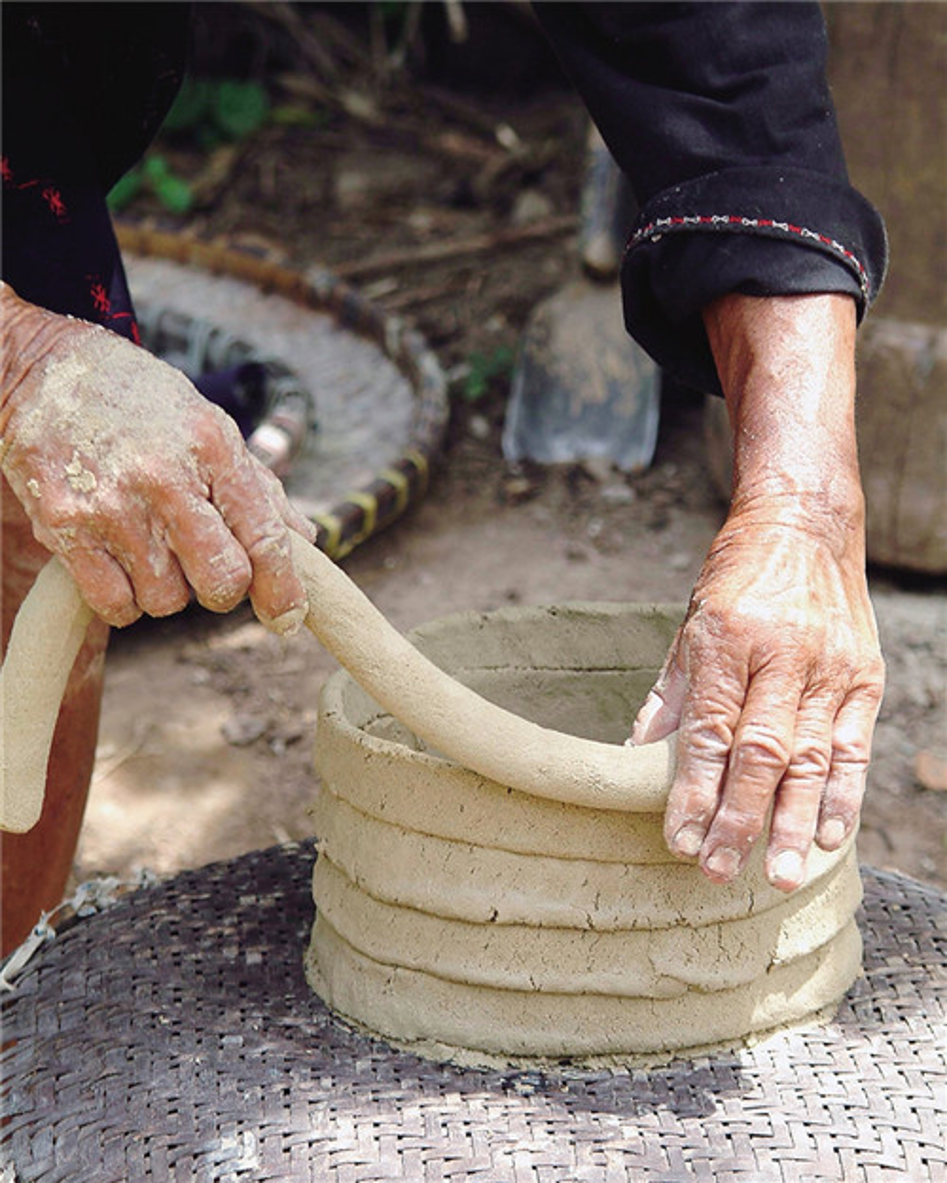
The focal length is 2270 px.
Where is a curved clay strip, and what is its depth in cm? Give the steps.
Position in the image: (468, 710)
Edges: (294, 559), (661, 809)
Size in pixels = √((661 - 294)² + (809 - 559)²) = 444 px
Actual size ≈ 19.0 cm
Distance = focal length · actual size / size in pixels = 2270 · 19.0 / 444 = 97.1 cm
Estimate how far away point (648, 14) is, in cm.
112.4
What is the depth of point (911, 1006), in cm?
105.1
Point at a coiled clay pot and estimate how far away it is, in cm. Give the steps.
Position in the image: (546, 875)
Edges: (319, 758), (822, 1015)
Size in pixels = √((822 - 319)² + (1015 - 758)²) = 565 px
Actual size ≈ 25.3 cm
Distance = focal length · actual size / size in pixels = 2270 · 25.3 / 565 = 101.6 cm
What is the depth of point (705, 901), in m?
0.994
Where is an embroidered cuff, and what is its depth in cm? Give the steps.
Position in the image: (743, 256)
Edges: (625, 300), (872, 207)
Size in pixels = √((872 - 625)² + (300 - 207)²) = 264 px
Actual size ≈ 12.7 cm
Distance = focal length · actual size / size in pixels = 2270 · 12.7 / 264 = 109.2 cm
